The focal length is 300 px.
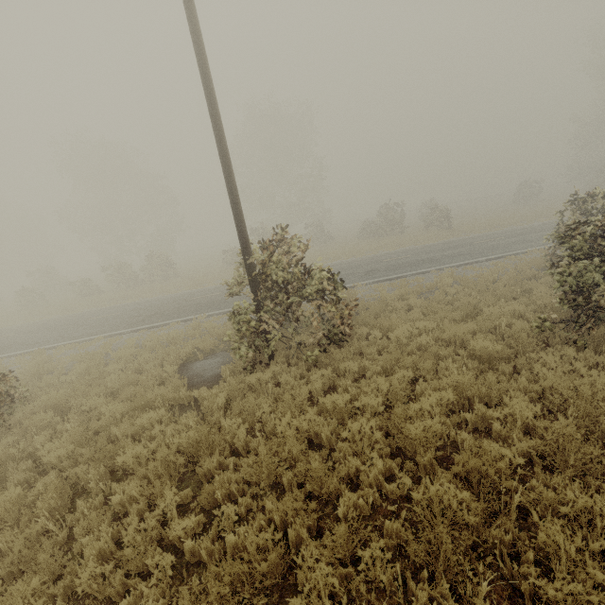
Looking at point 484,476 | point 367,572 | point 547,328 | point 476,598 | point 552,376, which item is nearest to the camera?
point 476,598

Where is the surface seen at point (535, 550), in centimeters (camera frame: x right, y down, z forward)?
(262, 279, 340)

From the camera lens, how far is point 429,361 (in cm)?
666

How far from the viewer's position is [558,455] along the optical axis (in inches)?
165

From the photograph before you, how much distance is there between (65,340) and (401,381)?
50.2ft

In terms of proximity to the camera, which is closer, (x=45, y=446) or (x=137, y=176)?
(x=45, y=446)

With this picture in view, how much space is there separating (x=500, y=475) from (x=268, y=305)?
19.7 feet

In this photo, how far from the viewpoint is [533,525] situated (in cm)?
370

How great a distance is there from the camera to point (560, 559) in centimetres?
307

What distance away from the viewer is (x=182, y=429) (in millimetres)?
6754

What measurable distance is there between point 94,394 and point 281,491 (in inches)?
247

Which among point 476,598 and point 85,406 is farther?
point 85,406

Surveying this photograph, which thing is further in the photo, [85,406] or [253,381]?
[85,406]

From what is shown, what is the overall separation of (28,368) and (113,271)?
16.9 m

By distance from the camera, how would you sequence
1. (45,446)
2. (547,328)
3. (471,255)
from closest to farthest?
(45,446)
(547,328)
(471,255)

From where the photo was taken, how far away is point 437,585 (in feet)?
10.1

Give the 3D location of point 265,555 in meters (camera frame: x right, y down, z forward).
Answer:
(-0.44, 2.99, 3.58)

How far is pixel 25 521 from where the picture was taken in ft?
15.3

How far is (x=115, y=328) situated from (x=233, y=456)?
39.2 ft

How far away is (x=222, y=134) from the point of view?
22.5 ft
